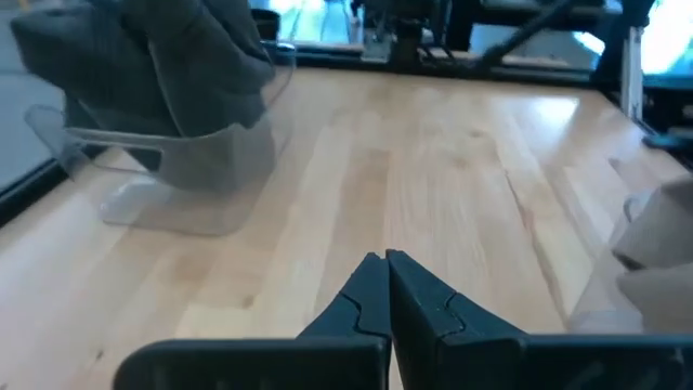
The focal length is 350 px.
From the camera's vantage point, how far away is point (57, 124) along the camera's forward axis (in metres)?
0.282

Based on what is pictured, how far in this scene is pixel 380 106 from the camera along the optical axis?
55.0 centimetres

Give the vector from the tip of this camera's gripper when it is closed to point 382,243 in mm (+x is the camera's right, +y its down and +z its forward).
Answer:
(20, 21, 211)

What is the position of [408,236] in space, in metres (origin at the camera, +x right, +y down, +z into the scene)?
(0.056, 0.035, 0.329)

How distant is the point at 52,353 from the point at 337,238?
21.8 cm

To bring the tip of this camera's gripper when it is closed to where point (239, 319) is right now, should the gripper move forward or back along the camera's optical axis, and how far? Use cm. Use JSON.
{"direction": "forward", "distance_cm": 14.6}

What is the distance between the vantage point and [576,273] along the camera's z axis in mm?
300

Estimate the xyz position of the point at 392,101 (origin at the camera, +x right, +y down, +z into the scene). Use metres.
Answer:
(0.070, -0.158, 0.566)

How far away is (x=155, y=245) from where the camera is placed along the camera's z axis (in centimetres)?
30.8

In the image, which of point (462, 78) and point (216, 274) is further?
point (462, 78)

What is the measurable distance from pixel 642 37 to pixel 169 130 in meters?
0.729

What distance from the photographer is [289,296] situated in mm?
272

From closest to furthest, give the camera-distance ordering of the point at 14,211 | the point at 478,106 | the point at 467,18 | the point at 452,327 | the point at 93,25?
the point at 452,327, the point at 93,25, the point at 14,211, the point at 478,106, the point at 467,18

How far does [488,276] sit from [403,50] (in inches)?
19.63

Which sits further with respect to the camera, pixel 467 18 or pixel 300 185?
pixel 467 18

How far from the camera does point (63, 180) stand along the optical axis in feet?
1.231

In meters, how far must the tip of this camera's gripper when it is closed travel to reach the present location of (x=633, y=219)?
0.136

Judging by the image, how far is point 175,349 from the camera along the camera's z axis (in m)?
0.036

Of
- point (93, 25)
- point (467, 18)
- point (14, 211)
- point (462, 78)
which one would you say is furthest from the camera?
point (467, 18)

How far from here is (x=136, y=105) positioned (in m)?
0.296

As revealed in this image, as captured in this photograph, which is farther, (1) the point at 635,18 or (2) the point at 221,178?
(1) the point at 635,18

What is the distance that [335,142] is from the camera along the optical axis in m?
0.458

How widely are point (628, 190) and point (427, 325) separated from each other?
1.489ft

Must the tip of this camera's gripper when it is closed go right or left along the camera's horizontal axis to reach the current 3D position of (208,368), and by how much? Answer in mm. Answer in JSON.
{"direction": "left", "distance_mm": 25}

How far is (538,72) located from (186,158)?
2.144ft

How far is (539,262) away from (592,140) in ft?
0.946

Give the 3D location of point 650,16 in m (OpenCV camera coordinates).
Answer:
(0.490, -0.297, 0.566)
